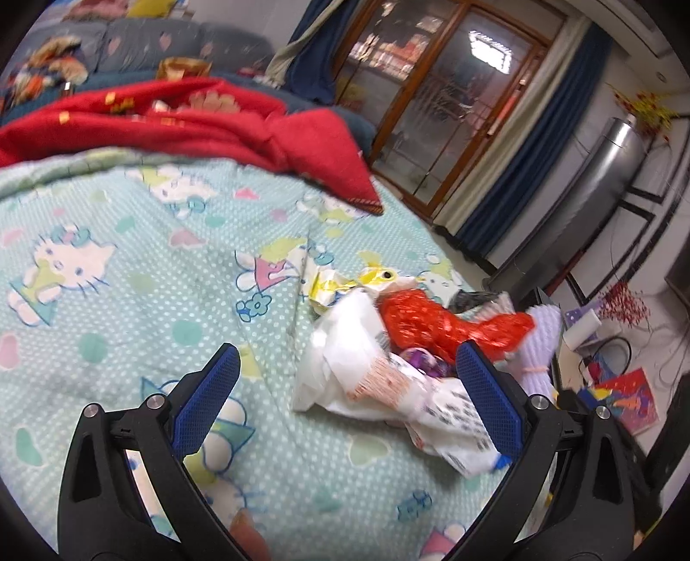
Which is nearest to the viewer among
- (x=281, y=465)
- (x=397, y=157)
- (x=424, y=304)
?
(x=281, y=465)

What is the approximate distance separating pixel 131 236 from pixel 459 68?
2.604 m

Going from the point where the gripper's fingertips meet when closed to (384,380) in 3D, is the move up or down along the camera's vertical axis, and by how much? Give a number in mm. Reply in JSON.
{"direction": "down", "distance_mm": 19}

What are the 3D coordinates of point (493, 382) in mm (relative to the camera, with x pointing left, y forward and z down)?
(-53, 78, 38)

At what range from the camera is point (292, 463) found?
0.118 meters

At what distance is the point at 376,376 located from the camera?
0.412 ft

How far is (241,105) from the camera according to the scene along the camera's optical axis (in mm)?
376

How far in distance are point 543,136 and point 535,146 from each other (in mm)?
102

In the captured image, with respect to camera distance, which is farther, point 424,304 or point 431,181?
point 431,181

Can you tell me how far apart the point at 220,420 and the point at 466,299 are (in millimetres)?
235

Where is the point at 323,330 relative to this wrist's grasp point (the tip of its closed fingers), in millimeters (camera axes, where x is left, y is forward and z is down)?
(11, 14, -4)

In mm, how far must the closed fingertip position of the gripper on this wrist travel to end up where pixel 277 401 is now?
61

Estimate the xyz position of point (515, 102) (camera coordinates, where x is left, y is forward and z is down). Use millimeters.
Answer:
(-1368, 1457, -1384)

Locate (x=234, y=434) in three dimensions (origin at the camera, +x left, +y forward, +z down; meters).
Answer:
(0.062, 0.121, 0.090)

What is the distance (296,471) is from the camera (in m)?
0.115

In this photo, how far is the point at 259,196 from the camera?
303 millimetres

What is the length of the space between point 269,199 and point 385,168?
2.357m

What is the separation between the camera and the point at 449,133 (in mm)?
1972

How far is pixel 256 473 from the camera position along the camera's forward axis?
10.9 centimetres

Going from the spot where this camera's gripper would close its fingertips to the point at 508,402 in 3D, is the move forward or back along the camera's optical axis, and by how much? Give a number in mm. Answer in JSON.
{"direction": "back", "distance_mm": 63}

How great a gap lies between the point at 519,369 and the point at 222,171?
40.7cm

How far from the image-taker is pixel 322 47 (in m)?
1.737

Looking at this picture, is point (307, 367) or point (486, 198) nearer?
point (307, 367)

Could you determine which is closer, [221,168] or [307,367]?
[307,367]

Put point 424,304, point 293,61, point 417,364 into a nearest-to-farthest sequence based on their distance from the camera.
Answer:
point 417,364, point 424,304, point 293,61

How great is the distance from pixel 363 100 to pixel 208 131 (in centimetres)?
242.0

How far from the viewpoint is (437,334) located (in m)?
0.196
